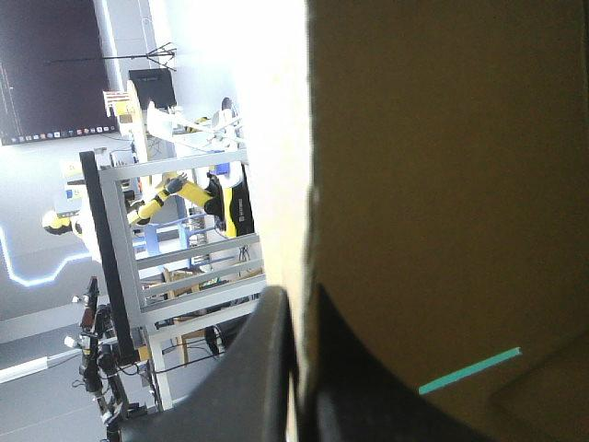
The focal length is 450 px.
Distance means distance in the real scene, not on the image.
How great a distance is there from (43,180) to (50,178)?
0.065 m

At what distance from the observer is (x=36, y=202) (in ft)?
16.503

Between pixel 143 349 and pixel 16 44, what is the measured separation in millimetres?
4043

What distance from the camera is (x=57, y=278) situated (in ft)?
16.982

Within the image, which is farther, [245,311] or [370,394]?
[245,311]

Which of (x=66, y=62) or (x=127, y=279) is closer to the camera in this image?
(x=127, y=279)

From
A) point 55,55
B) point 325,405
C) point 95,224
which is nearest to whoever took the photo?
point 325,405

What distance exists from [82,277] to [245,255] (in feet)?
8.563

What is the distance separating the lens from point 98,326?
7.824ft

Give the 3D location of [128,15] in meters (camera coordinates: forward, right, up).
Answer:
(5.123, -1.811, 2.044)

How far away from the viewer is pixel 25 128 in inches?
193.89

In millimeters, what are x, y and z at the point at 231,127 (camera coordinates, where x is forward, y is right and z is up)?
(2422, -316, 377)

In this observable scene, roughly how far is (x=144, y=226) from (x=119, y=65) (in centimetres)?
187.5

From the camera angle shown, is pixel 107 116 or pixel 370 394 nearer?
pixel 370 394

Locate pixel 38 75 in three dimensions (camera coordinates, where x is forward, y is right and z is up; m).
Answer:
(4.906, -2.693, 1.306)

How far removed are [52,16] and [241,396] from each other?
579.0 centimetres

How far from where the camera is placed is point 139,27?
518.3cm

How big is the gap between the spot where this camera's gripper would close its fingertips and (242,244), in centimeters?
310.8

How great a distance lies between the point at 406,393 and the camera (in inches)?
2.74

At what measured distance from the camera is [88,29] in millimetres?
5027

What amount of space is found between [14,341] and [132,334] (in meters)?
3.729

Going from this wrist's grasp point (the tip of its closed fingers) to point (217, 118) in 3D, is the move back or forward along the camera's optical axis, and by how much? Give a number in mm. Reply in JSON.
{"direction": "forward", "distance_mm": 2541}

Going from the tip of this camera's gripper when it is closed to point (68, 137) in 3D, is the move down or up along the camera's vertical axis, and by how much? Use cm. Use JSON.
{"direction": "up", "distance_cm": 70.4}

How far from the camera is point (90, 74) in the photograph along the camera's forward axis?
200.30 inches

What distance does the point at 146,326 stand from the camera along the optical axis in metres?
2.149

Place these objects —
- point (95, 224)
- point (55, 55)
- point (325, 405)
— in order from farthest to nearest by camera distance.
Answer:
point (55, 55) > point (95, 224) > point (325, 405)

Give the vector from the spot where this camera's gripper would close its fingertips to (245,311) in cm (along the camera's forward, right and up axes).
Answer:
(223.2, -23.7, -55.5)
